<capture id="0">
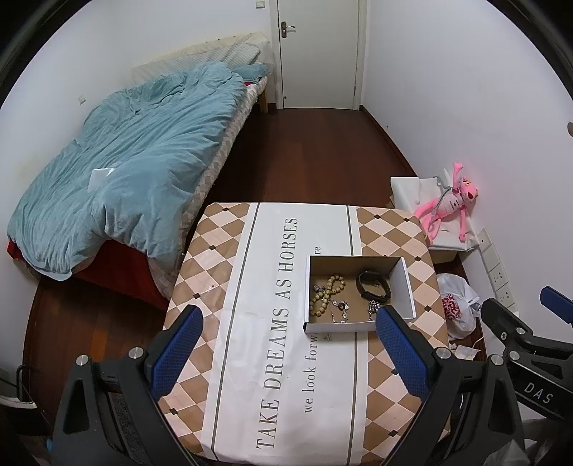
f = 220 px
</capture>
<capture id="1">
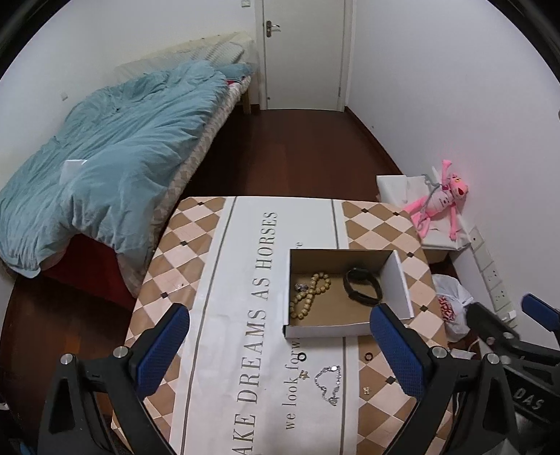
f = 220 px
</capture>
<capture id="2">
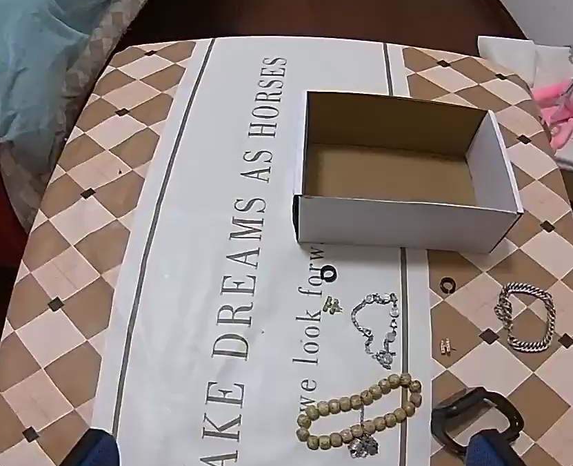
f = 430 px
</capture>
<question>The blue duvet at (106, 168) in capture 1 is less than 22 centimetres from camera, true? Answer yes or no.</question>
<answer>No.</answer>
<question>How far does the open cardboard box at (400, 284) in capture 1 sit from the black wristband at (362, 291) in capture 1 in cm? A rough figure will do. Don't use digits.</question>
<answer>Seven centimetres.</answer>
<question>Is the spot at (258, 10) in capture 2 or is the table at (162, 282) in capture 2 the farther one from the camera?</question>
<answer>The spot at (258, 10) in capture 2.</answer>
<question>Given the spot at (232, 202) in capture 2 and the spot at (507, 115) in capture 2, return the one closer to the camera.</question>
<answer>The spot at (232, 202) in capture 2.</answer>
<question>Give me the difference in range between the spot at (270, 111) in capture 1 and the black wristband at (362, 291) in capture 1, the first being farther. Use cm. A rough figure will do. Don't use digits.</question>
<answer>One hundred eighty-two centimetres.</answer>
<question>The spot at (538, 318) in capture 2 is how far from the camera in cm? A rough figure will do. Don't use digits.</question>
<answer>Thirty-two centimetres.</answer>
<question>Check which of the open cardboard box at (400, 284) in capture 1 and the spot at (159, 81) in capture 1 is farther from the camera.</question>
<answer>The spot at (159, 81) in capture 1.</answer>
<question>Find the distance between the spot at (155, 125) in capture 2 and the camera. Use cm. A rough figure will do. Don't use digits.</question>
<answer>Forty-five centimetres.</answer>
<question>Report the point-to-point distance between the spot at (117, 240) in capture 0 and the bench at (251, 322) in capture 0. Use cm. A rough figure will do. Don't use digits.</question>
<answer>Thirty-seven centimetres.</answer>
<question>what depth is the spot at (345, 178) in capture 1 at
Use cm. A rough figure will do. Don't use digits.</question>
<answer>One hundred thirty-three centimetres.</answer>
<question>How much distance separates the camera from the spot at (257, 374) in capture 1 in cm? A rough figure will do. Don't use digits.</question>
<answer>Twenty-seven centimetres.</answer>
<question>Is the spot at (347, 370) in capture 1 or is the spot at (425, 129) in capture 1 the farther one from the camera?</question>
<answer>The spot at (425, 129) in capture 1.</answer>
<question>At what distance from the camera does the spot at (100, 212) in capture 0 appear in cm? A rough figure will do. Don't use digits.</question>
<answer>Thirty-six centimetres.</answer>
